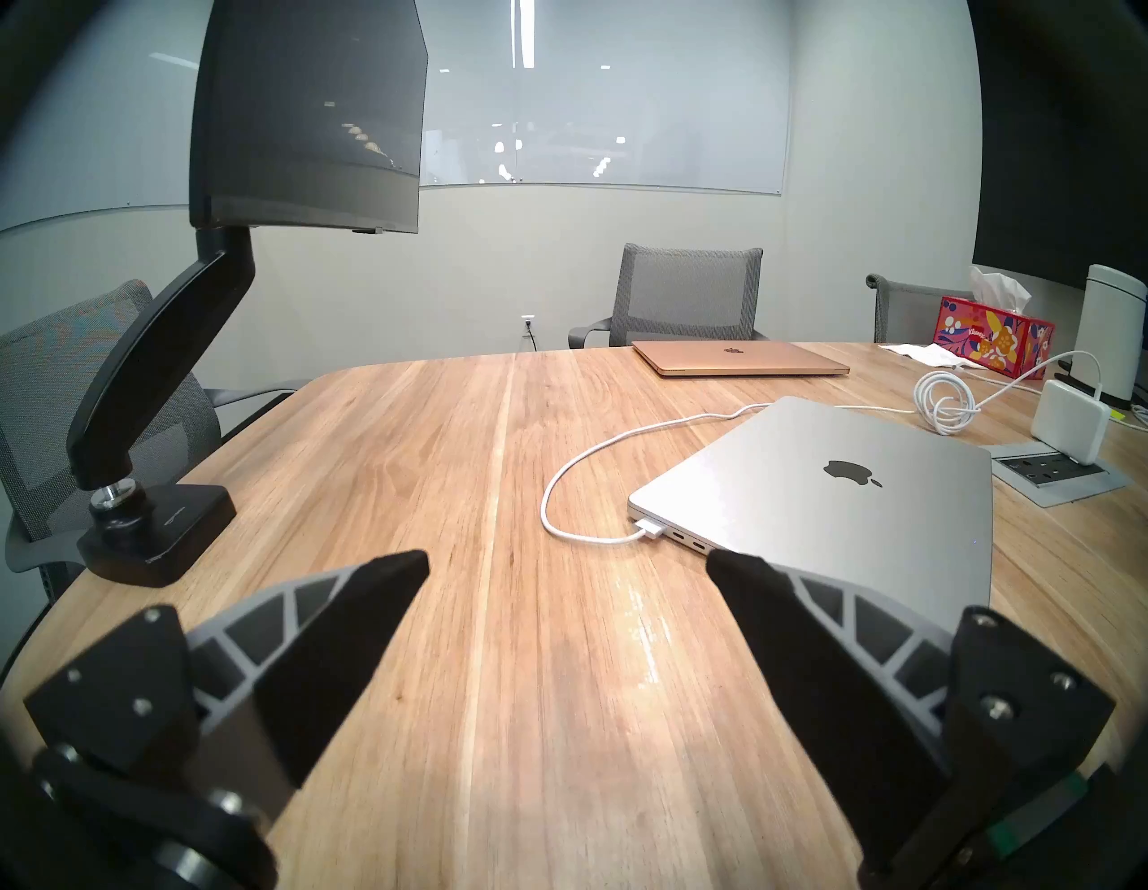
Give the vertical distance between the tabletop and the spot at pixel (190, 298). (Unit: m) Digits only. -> 0.163
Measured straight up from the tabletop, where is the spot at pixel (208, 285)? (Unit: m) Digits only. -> 0.170
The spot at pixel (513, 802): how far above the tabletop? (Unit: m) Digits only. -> 0.000
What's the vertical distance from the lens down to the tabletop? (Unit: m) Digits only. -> 0.181
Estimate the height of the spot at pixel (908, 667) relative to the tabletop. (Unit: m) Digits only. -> 0.125
